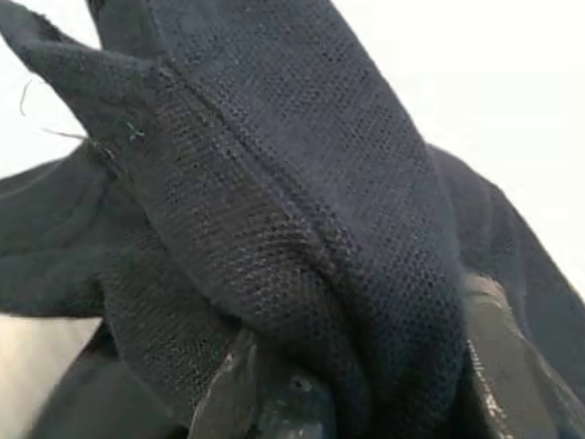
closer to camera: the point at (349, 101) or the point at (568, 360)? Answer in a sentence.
The point at (349, 101) is closer to the camera.
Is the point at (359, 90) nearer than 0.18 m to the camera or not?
yes
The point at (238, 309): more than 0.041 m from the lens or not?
yes
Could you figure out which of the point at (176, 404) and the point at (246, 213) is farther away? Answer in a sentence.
The point at (176, 404) is more distant.
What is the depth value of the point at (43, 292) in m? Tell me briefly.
0.119 m or so.
